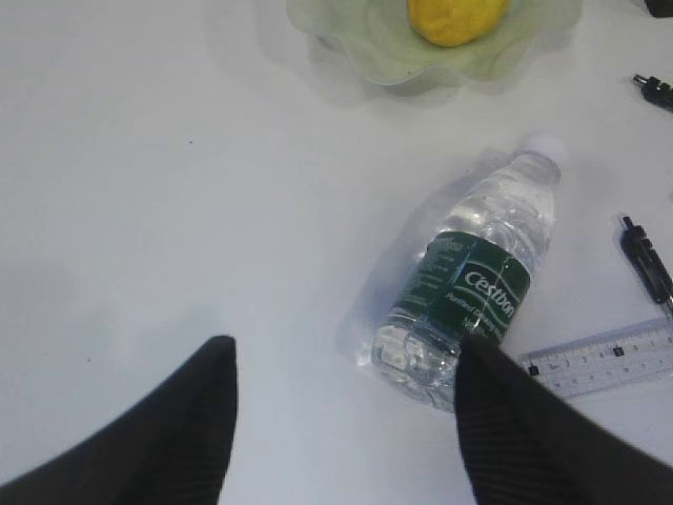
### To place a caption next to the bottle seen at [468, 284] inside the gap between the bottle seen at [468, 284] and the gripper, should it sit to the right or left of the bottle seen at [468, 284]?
left

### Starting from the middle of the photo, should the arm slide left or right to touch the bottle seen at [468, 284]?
right

